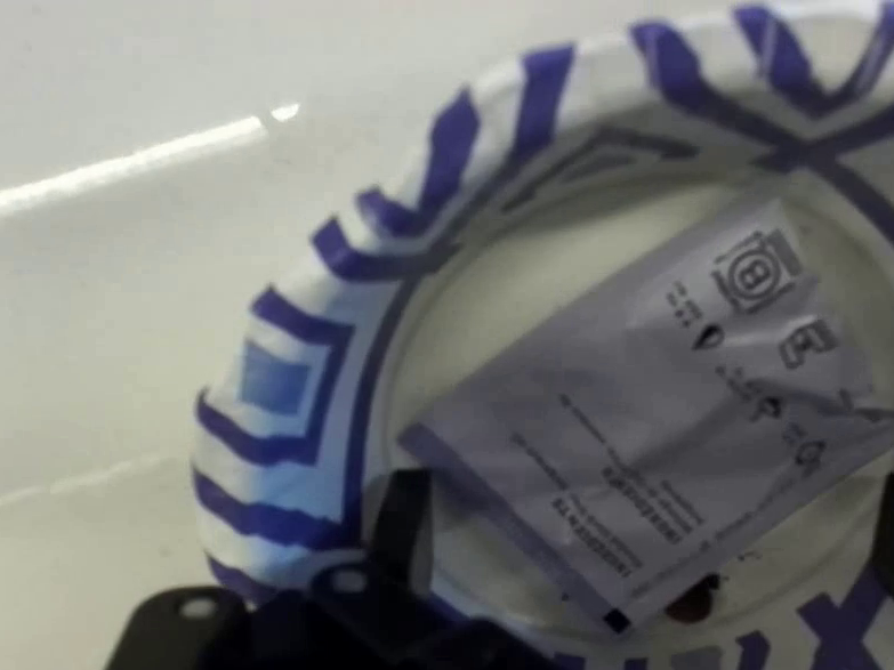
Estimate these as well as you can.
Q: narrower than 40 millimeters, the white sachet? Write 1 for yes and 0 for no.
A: 0
